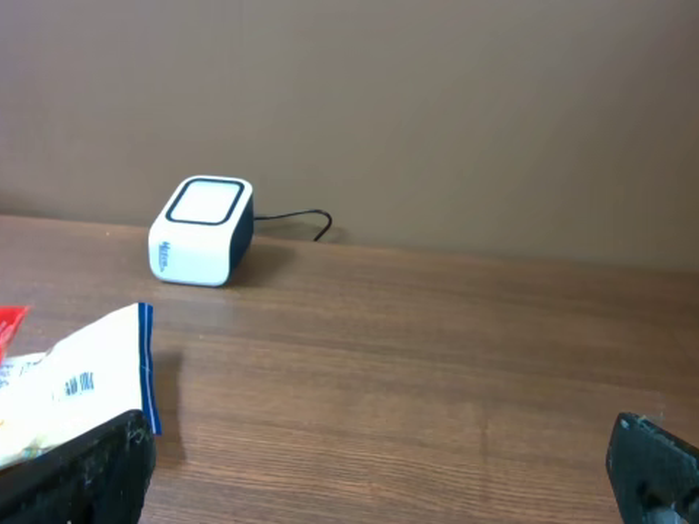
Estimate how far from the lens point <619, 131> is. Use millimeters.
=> ~532 millimeters.
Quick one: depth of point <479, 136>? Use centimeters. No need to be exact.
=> ~56 centimeters.
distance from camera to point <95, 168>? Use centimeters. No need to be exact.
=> ~66 centimeters.
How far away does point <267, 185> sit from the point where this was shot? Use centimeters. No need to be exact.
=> ~63 centimeters.
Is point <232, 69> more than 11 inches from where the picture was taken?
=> Yes.
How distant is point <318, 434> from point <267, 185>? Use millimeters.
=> ~380 millimeters.
